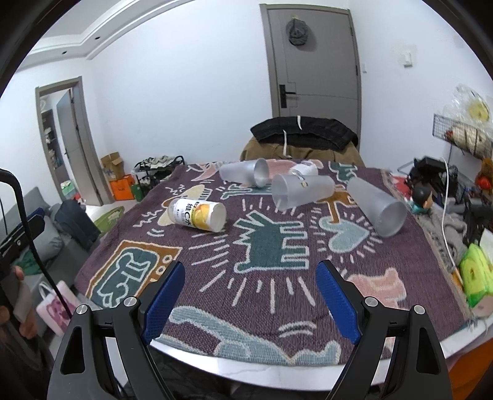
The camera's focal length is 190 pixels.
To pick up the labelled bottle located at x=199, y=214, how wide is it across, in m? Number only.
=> 0.059
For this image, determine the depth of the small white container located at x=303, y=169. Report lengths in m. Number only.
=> 0.499
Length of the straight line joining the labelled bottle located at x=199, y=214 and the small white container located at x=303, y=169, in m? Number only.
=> 0.304
